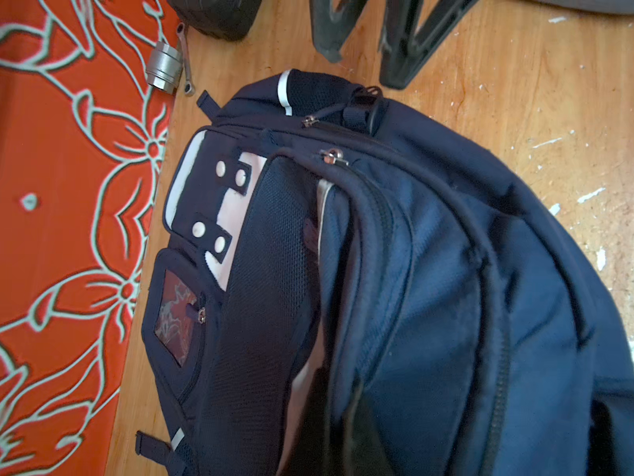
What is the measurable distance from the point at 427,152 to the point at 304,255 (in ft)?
0.33

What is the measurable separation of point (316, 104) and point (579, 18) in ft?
0.78

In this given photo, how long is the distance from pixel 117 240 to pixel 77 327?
5.15 inches

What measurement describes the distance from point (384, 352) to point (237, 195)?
7.84 inches

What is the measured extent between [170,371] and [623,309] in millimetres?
417

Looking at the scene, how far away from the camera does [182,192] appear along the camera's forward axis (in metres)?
0.31

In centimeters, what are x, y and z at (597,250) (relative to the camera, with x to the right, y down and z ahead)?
(21.8, 0.9, 19.3)

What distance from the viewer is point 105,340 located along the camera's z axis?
1.531 feet

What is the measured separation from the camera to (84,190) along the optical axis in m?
0.42

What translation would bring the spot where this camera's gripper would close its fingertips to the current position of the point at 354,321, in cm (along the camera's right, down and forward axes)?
(0.6, -2.5, -1.6)

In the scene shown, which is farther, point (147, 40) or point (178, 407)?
point (147, 40)

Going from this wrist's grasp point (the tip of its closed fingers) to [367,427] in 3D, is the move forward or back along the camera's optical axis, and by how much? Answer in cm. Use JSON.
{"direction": "back", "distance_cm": 2.8}

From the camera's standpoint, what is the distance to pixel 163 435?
1.331 ft

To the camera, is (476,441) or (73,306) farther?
(73,306)

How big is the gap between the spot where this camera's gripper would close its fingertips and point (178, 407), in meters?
0.27

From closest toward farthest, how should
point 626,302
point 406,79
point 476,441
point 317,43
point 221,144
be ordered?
point 476,441 < point 406,79 < point 317,43 < point 626,302 < point 221,144

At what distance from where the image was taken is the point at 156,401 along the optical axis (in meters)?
0.42

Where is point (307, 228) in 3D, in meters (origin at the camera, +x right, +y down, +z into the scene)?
(-0.004, -0.005, 0.134)

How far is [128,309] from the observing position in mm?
489

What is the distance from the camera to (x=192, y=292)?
0.29 m

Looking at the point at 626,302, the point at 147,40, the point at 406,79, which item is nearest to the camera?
the point at 406,79

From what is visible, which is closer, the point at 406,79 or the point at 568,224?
the point at 406,79

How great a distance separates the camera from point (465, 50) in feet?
0.82

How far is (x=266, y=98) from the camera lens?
0.28 metres

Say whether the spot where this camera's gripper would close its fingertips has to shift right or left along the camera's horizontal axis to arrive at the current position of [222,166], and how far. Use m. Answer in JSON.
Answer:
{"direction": "left", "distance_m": 0.099}

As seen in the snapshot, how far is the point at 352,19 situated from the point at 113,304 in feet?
1.74

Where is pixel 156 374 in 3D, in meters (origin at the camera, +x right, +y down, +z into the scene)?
(-0.191, 0.152, 0.337)
